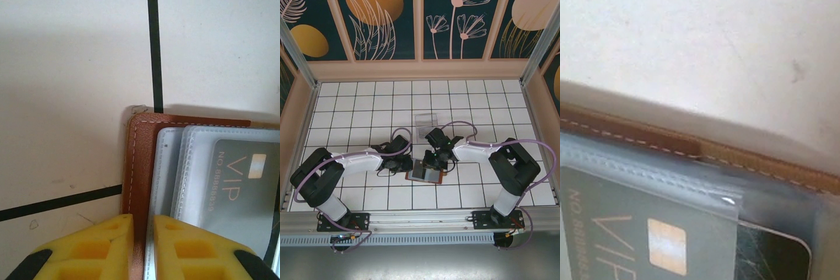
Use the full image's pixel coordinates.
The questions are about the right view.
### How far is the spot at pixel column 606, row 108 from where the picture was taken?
roughly 10.8 centimetres

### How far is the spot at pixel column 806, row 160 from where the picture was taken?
roughly 8.3 centimetres

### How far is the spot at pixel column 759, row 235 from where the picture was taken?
roughly 8.3 centimetres

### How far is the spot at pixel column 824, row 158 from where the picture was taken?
roughly 8.1 centimetres

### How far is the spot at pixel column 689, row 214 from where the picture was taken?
roughly 9.0 centimetres

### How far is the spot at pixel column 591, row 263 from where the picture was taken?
roughly 11.1 centimetres

